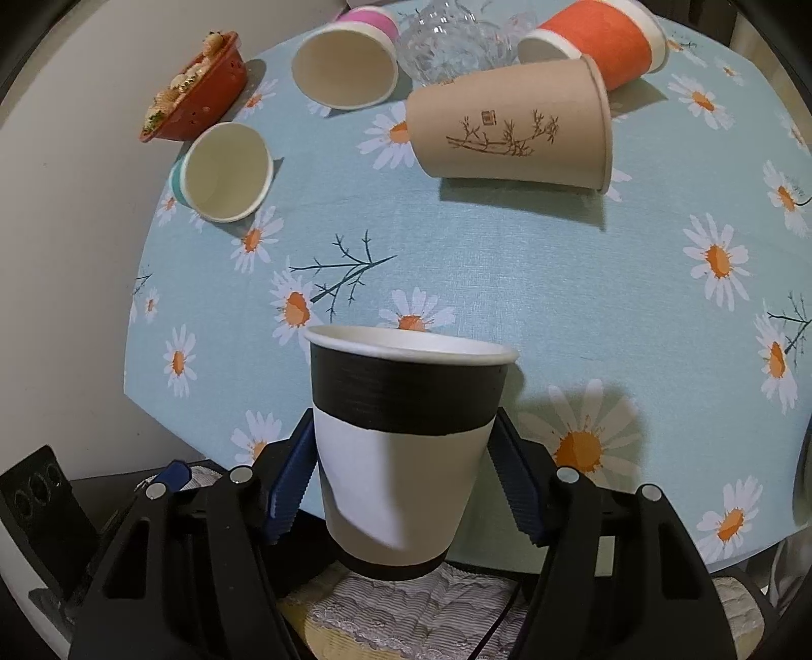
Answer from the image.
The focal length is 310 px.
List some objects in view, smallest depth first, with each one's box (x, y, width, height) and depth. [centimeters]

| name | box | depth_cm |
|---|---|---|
| brown paper cup | [406, 56, 206, 137] | 8.8 |
| teal and white cup | [171, 122, 103, 101] | 17.5 |

